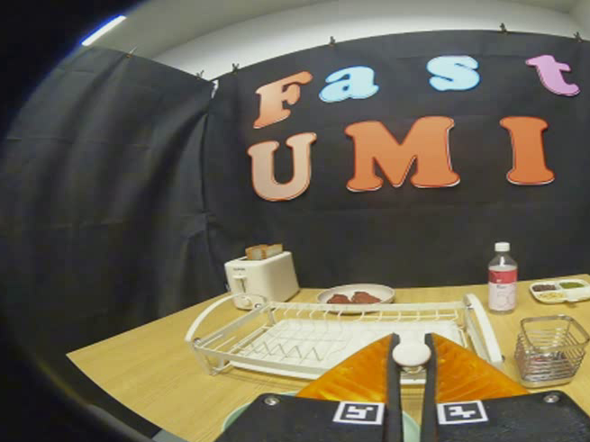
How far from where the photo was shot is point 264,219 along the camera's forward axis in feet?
3.53

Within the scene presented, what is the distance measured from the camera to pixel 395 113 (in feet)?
2.74

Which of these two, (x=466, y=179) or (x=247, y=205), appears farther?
(x=247, y=205)

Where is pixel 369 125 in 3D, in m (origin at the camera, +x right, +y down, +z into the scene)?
(0.218, -0.352, 0.878)

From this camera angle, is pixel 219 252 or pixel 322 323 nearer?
pixel 322 323

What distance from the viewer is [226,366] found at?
42.6cm

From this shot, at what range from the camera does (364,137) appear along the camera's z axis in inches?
34.89

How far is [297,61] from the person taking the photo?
1.02 m

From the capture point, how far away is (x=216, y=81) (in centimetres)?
123.3

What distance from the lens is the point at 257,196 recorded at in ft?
3.58

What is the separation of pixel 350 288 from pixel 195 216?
0.72 m

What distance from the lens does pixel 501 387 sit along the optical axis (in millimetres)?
62

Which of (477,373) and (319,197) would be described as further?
(319,197)

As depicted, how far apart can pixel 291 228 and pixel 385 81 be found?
0.65 metres

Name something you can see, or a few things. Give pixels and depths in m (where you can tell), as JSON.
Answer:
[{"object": "white toaster", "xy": [262, 275], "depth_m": 0.719}, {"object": "small divided tray", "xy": [563, 290], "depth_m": 0.446}, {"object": "dish rack", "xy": [324, 336], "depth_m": 0.517}, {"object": "upright bottle", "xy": [502, 278], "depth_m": 0.449}, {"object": "round dish", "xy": [355, 293], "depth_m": 0.772}, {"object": "basket", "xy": [550, 348]}]

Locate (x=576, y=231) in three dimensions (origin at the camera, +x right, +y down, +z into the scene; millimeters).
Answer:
(803, 26, 566)

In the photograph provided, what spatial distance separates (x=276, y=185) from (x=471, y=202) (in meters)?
0.66

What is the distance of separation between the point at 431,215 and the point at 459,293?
0.27 meters
